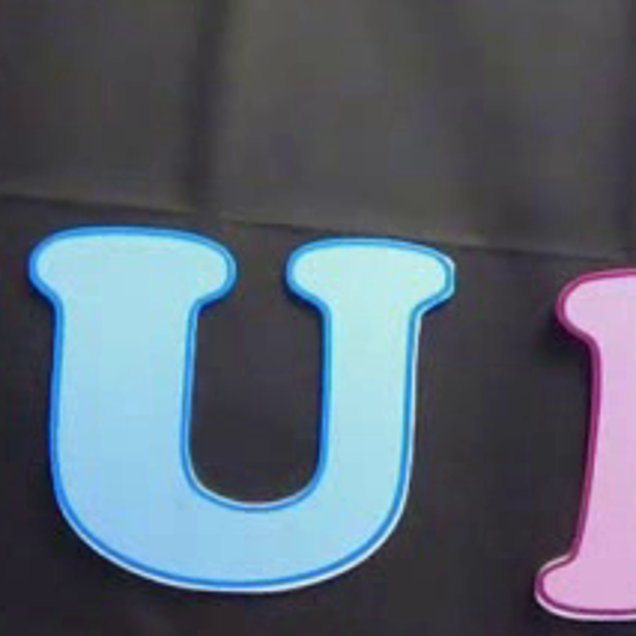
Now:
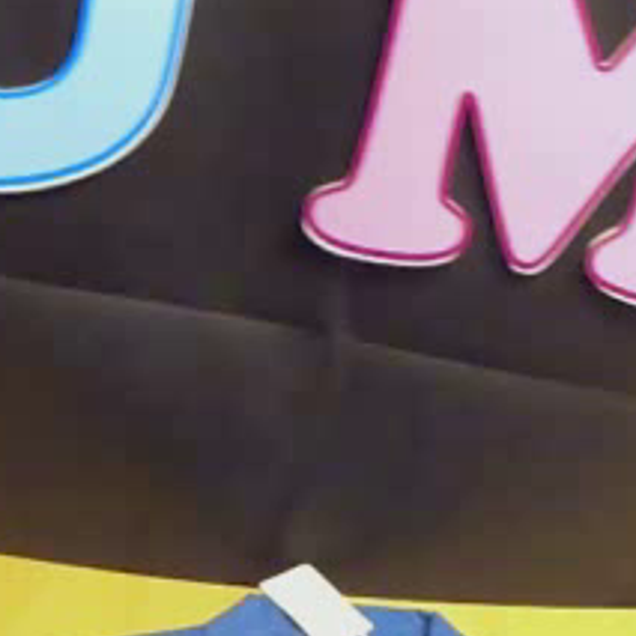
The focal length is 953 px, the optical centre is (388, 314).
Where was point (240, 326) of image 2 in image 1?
out of view
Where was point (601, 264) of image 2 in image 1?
out of view
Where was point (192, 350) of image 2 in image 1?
out of view
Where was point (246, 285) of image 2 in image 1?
out of view
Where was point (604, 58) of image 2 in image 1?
out of view
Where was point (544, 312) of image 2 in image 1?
out of view
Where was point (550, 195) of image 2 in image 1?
out of view
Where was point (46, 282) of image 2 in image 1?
out of view
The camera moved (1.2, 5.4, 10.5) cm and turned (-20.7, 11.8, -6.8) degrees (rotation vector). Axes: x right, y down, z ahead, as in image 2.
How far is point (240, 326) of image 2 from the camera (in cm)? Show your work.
In image 1: out of view, so can't triangulate
Depth by eye: about 70.8 cm
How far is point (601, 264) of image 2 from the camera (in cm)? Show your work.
In image 1: out of view, so can't triangulate
Depth by eye: about 71.8 cm
